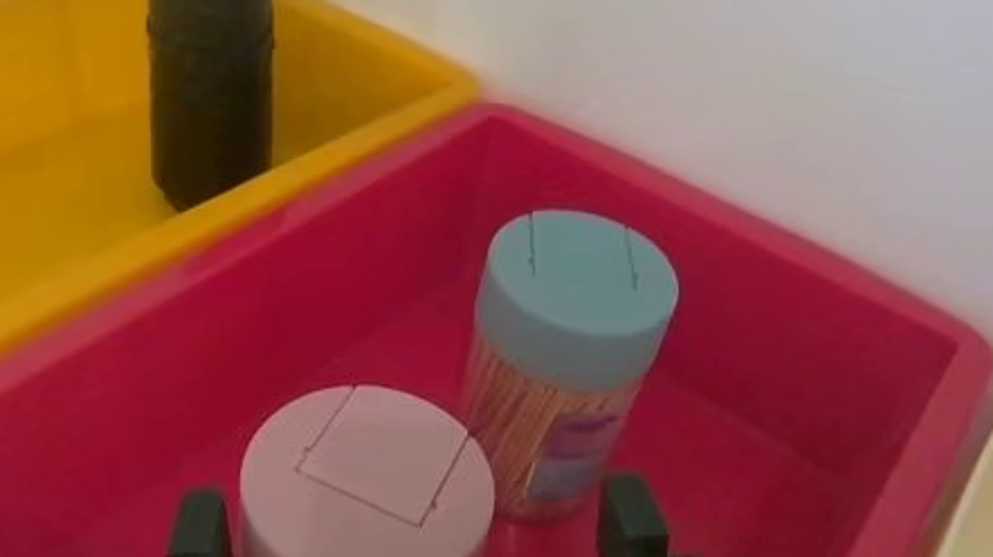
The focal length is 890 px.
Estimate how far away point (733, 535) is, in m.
0.264
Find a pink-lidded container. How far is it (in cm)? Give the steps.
Pixel: (367, 488)
Endpoints: (243, 553), (483, 541)
Size in the image = √((483 - 243)² + (553 - 541)²) = 240 px
Actual size ≈ 4.5 cm
Distance = focal length × actual size / size in the image = 890 × 4.5 / 240 = 16.7 cm
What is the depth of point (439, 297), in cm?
32.8
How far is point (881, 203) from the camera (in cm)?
26.3
